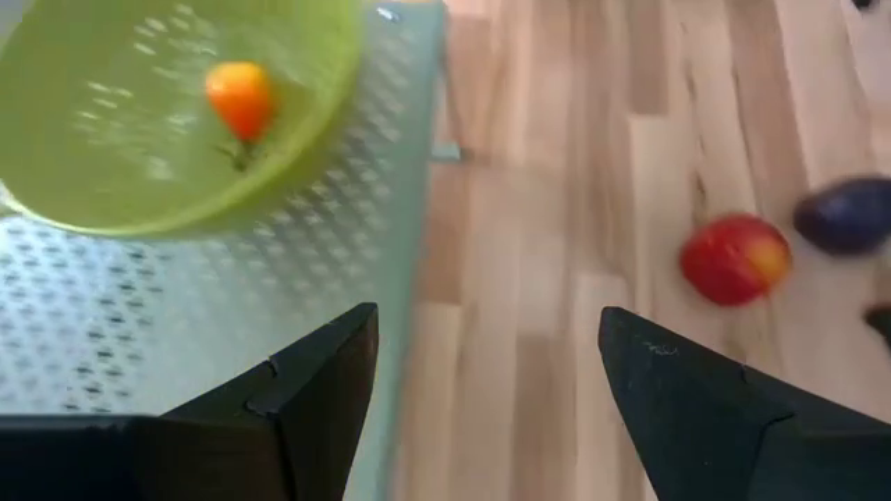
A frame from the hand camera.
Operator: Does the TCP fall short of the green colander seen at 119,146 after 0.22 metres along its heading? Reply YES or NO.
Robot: NO
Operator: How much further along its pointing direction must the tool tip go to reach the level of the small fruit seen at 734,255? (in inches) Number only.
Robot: 6.7
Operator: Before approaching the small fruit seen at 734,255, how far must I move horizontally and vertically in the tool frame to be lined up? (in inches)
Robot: right: 6.7; down: 1.6
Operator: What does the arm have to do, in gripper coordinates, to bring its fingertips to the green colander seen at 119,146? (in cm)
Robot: left: 16.1; up: 3.2; forward: 11.1
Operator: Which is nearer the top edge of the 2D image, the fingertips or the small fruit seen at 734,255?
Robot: the small fruit seen at 734,255
